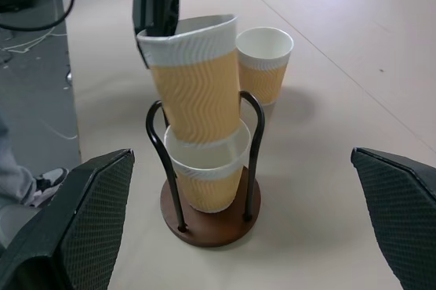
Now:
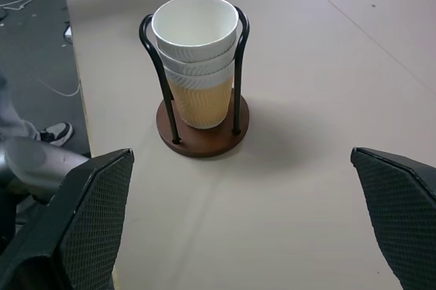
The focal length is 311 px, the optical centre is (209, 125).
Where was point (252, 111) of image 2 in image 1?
[263, 189]
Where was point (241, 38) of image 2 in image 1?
[256, 133]
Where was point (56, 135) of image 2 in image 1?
[52, 182]
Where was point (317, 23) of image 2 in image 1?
[325, 89]
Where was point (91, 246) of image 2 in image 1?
on the gripper
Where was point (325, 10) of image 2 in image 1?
[332, 74]
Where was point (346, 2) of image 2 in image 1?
[352, 66]
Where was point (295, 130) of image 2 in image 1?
[309, 212]
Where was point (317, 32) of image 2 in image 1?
[326, 98]
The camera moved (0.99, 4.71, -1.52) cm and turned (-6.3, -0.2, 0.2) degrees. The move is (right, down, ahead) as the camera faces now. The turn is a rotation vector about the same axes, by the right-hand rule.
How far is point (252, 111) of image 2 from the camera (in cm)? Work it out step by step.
Match in image 1: (263, 189)
Lens distortion: small
Corrected for the turn = (263, 189) rotated by (6.3, 0.2, -0.2) degrees = (263, 154)
Disparity in y = 154 - 111 = 43 px
Pixels from centre = 154 - 125 = 29 px
Depth = (focal length * move down - pixels from centre * move ahead) / disparity = (311 * 4.71 - 29 * (-1.52)) / 43 = (1464.81 - (-44.08)) / 43 = 1508.89 / 43 = 35.1 cm
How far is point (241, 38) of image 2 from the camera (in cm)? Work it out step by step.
Match in image 1: (256, 133)
Lens distortion: small
Corrected for the turn = (256, 133) rotated by (6.3, 0.2, -0.2) degrees = (257, 99)
Disparity in y = 99 - 38 = 61 px
Pixels from centre = 99 - 125 = -26 px
Depth = (focal length * move down - pixels from centre * move ahead) / disparity = (311 * 4.71 - (-26) * (-1.52)) / 61 = (1464.81 - 39.52) / 61 = 1425.29 / 61 = 23.4 cm
